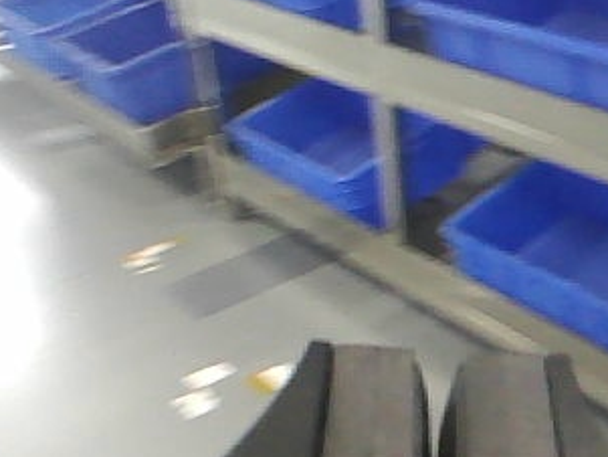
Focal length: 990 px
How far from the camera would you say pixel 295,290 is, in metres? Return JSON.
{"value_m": 2.040}

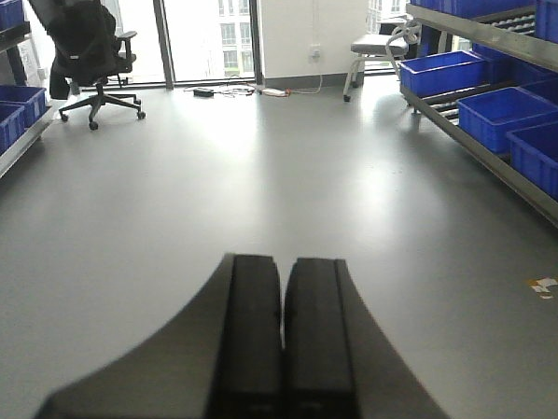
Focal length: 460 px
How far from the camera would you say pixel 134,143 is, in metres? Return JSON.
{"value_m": 3.020}

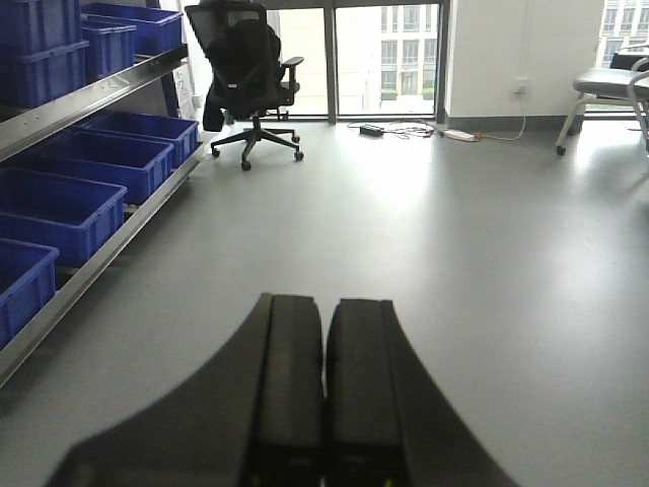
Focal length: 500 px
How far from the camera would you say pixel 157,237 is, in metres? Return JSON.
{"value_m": 2.355}

